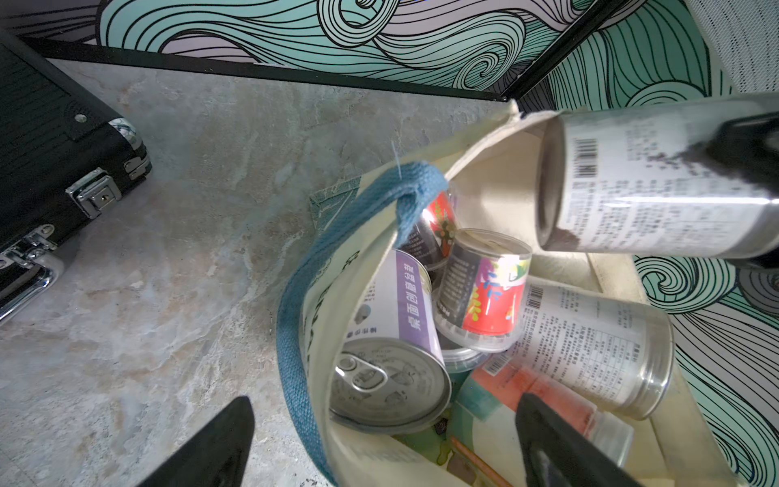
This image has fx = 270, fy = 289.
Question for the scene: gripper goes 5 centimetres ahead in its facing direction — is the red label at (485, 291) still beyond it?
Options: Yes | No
Yes

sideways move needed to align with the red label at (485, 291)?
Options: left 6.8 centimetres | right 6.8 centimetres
right 6.8 centimetres

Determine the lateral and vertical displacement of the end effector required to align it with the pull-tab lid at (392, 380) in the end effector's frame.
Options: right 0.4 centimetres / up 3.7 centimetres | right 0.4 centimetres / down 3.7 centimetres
right 0.4 centimetres / down 3.7 centimetres

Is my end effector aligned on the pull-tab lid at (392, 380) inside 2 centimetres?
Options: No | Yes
No

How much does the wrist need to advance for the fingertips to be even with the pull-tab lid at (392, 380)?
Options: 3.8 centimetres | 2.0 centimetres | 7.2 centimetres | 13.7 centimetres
3.8 centimetres

